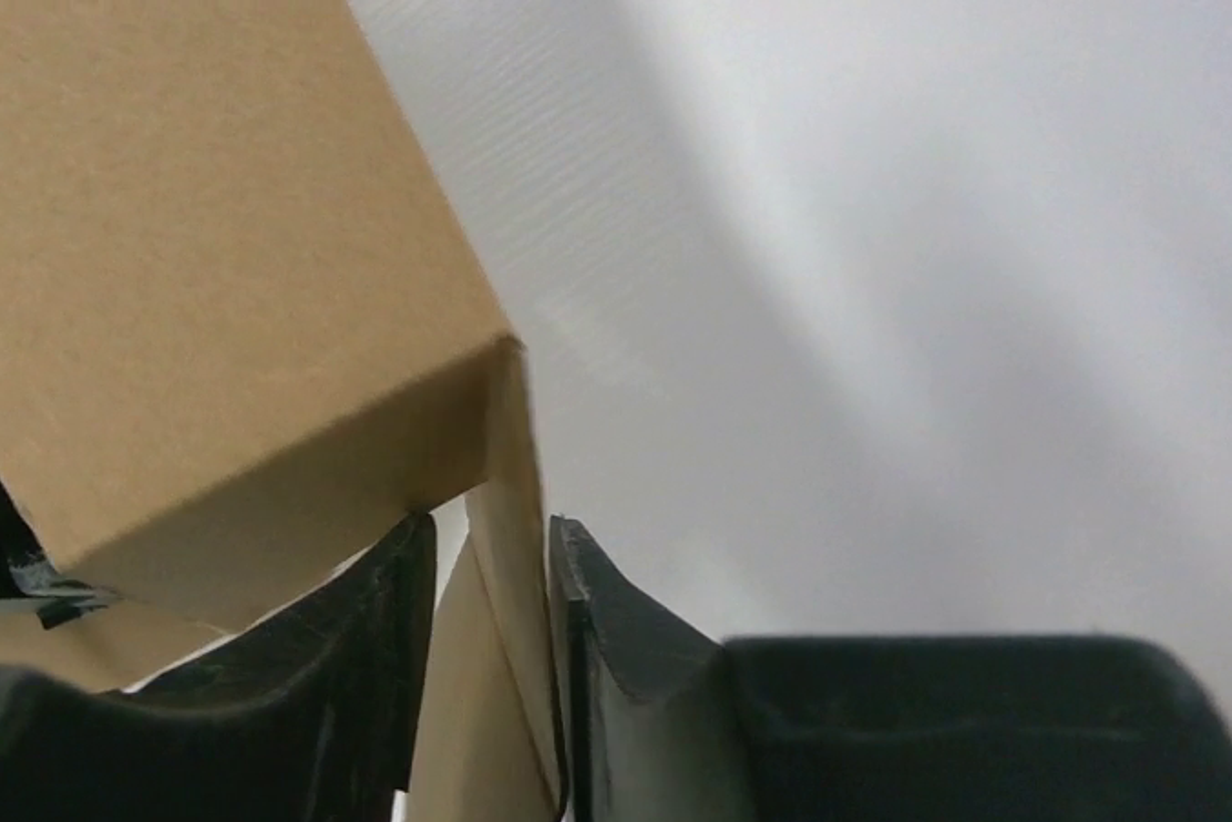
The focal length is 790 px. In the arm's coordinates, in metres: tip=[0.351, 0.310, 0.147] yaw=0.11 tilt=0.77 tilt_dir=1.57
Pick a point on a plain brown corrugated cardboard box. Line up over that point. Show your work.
Plain brown corrugated cardboard box: pixel (128, 181)
Spot straight below the gripper: (467, 446)
Error right in the image ≈ -0.053 m
Error up in the image ≈ 0.058 m
Image right, in the arm's axes = (cos(yaw), sin(yaw)) = (cos(0.11), sin(0.11)) = (0.994, 0.110)
Image up, in the arm's axes = (-sin(yaw), cos(yaw)) = (-0.110, 0.994)
Move = error right * image right + error up * image up = -0.053 * (0.994, 0.110) + 0.058 * (-0.110, 0.994) = (-0.059, 0.052) m
Target = tip + move = (0.351, 0.310) + (-0.059, 0.052) = (0.292, 0.362) m
Distance to move = sqrt((-0.059)^2 + 0.052^2) = 0.079 m
Lined up already (within 0.02 m)? 0.079 >= 0.02, so no
